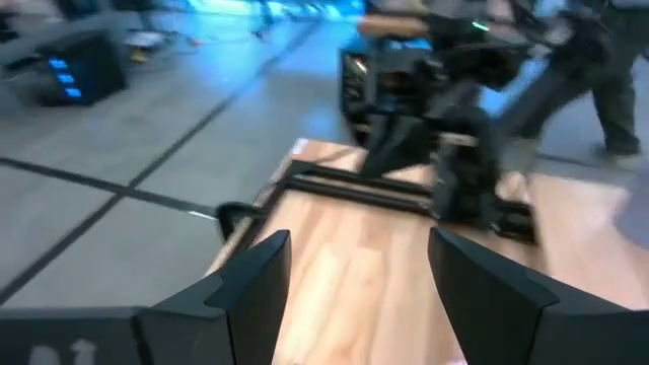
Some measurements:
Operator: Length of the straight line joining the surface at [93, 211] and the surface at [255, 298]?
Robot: 7.6ft
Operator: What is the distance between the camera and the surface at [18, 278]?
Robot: 5.2ft
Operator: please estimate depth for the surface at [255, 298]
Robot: 0.2ft
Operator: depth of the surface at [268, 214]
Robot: 2.1ft
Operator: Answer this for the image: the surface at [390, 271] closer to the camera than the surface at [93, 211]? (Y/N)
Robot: Y
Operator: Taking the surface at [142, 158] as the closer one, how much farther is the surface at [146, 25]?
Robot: 6.6ft
